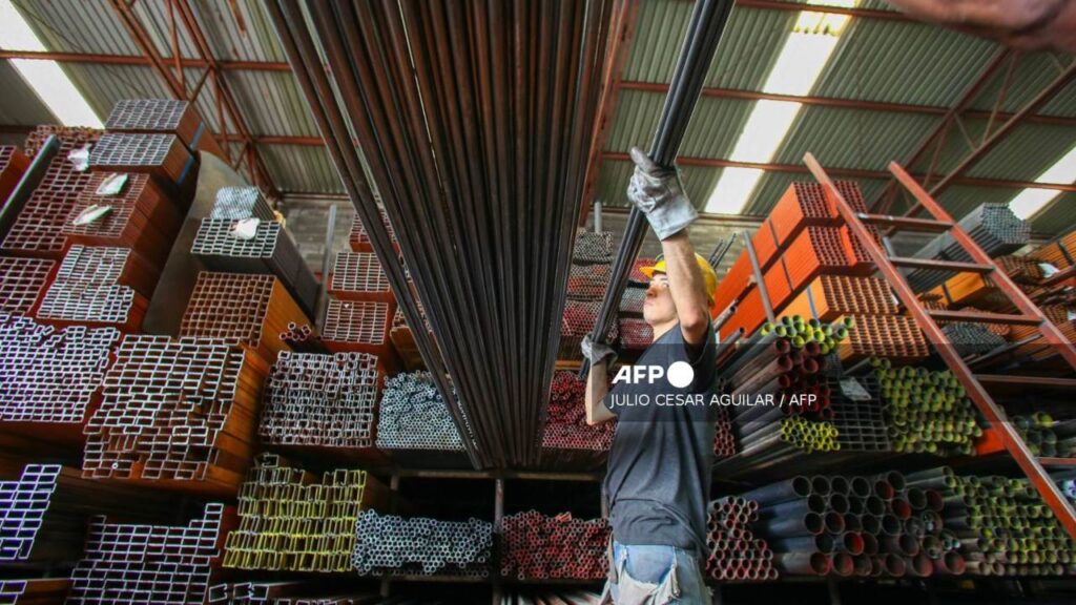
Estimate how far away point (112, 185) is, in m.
4.883
